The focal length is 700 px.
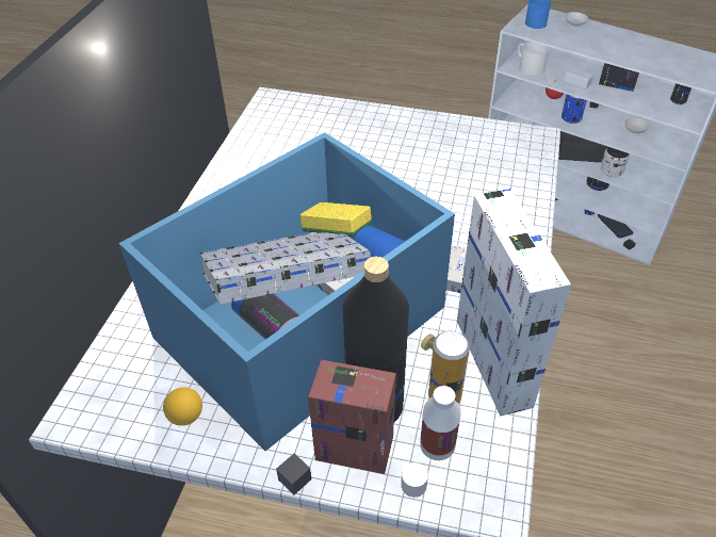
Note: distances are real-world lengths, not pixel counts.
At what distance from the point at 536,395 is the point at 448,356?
173mm

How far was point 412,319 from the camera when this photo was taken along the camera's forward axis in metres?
1.161

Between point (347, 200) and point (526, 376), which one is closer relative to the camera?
point (526, 376)

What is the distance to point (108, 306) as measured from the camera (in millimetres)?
1426

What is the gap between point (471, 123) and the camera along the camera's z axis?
1.623 meters

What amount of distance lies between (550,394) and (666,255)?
839mm

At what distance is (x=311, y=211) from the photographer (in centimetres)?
119.7

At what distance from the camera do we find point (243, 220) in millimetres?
1178

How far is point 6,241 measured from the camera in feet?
3.619

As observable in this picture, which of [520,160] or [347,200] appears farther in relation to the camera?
[520,160]

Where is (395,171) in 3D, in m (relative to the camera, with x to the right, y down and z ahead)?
(0.082, -0.210, 1.500)

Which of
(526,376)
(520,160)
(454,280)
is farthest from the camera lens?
(520,160)

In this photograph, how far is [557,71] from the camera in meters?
2.407

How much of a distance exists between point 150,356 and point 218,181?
17.97 inches

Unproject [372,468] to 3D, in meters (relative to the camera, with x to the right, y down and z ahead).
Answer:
(0.021, 0.287, 1.003)

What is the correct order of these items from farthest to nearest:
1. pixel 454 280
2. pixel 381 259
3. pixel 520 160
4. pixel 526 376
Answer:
pixel 520 160 → pixel 454 280 → pixel 526 376 → pixel 381 259

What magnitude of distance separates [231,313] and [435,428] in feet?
1.442

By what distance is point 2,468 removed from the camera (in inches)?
46.75

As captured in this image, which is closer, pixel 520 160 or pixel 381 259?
pixel 381 259

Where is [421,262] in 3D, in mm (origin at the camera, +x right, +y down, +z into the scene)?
(98, -9, 1076)

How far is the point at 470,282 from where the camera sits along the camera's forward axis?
1092mm

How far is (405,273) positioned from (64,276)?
2.055 feet

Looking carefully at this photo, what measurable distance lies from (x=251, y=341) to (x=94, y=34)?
0.596 m
